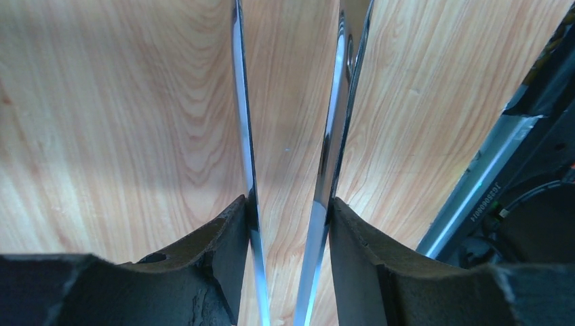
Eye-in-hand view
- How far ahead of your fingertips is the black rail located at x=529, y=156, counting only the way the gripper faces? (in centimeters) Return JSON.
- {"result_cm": 4.0}
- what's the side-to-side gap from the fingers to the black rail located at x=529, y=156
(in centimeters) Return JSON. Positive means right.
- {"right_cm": 15.1}
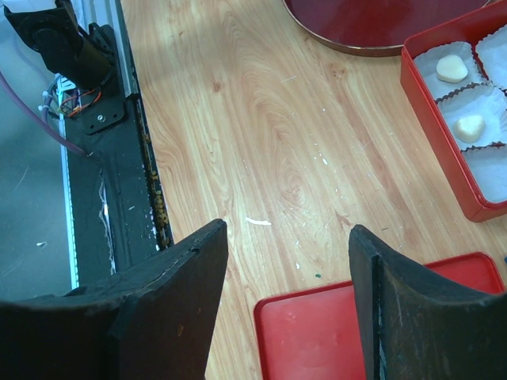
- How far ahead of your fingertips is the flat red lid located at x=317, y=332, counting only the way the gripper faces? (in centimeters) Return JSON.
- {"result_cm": 2.7}
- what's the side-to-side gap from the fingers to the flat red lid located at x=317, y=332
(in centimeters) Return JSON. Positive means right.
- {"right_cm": 2.3}
